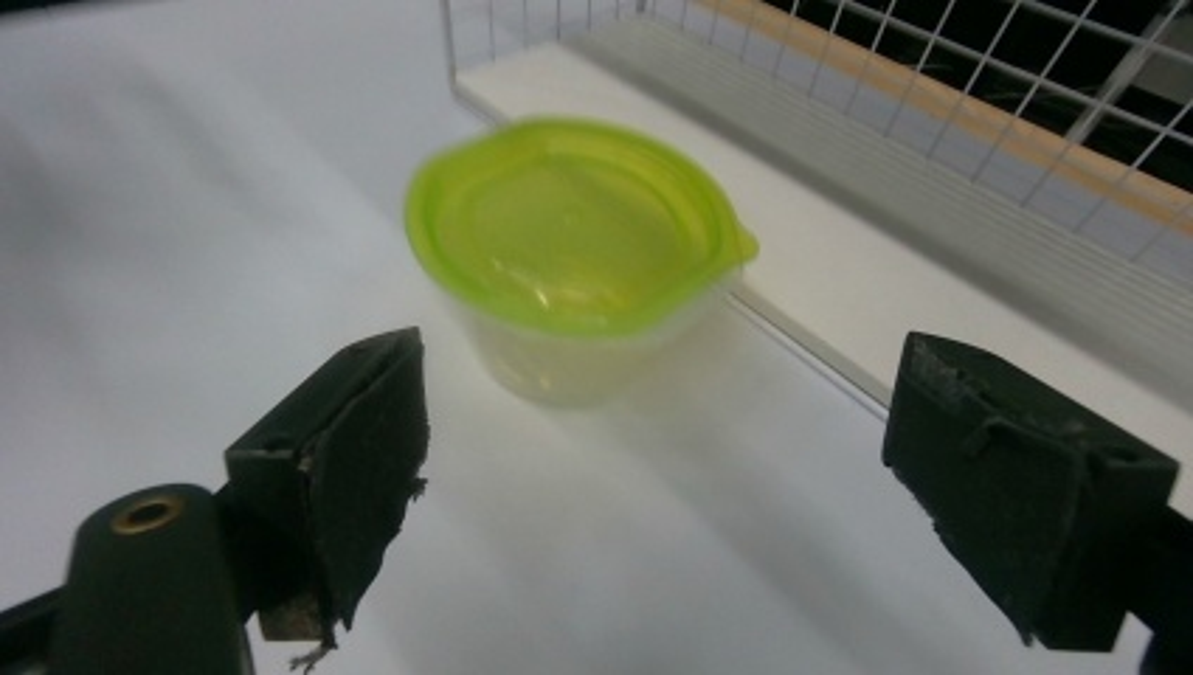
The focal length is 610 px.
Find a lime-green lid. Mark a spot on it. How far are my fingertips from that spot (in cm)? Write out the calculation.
Where the fingertips would meet: at (643, 372), depth: about 11.2 cm
Lime-green lid: at (572, 232), depth: about 20.3 cm
Ahead = object depth - fingertip depth = 20.3 - 11.2 = 9.1 cm
Right of the fingertips: about -1.6 cm
Down from the fingertips: about -4.1 cm
Straight-line distance = sqrt(ahead^2 + right^2 + down^2) = sqrt(9.1^2 + (-1.6)^2 + (-4.1)^2) = 10.1 cm
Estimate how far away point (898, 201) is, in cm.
29.6
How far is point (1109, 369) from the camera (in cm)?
23.6
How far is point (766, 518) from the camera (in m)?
0.20
